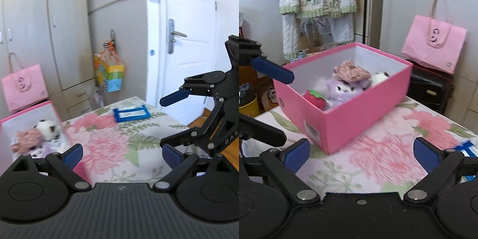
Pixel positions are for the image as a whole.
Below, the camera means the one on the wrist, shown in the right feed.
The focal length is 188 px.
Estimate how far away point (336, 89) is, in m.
0.44
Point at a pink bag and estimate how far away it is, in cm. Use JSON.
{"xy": [434, 46], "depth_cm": 91.4}
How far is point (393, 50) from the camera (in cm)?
121.5
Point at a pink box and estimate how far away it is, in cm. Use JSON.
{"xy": [358, 119], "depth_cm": 36.8}
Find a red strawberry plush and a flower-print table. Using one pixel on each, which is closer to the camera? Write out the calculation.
Red strawberry plush: at (314, 97), depth ≈ 43.8 cm
Flower-print table: at (383, 159), depth ≈ 35.0 cm
Comparison: 35.0 < 43.8
Closer to the camera: flower-print table
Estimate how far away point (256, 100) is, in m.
1.22
